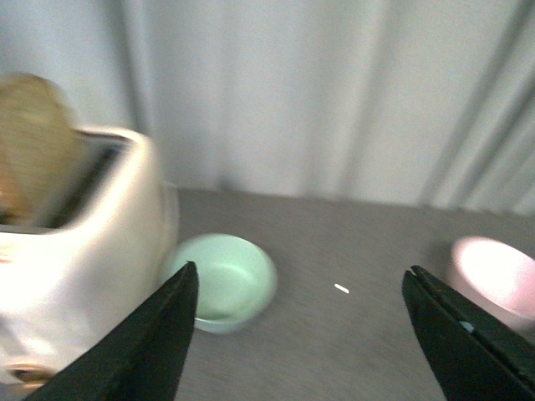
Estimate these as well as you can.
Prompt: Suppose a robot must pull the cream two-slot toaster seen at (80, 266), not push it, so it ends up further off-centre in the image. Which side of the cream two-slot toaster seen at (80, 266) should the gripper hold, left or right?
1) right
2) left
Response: 2

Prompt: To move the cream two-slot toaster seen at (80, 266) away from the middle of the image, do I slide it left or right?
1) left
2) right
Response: 1

